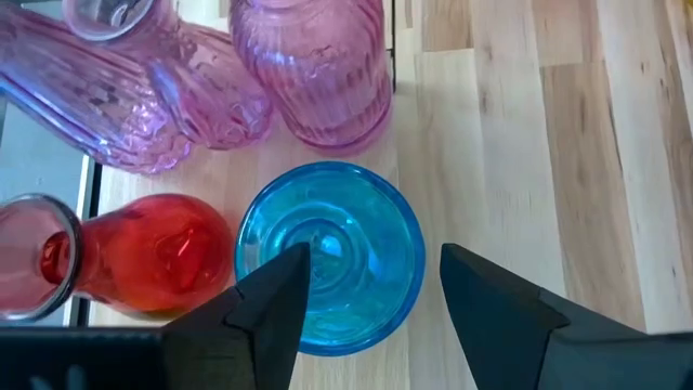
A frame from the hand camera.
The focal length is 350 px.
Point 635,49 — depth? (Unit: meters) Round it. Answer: Somewhere near 0.24 m.
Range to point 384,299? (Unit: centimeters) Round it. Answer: I'd say 12 cm.
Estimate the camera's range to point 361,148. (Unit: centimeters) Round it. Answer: Approximately 20 cm.
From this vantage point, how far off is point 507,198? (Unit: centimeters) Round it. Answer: Point 507,198 sits about 24 cm away.
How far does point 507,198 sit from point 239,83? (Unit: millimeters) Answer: About 183 mm.
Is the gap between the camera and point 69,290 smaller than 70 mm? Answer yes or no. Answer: no
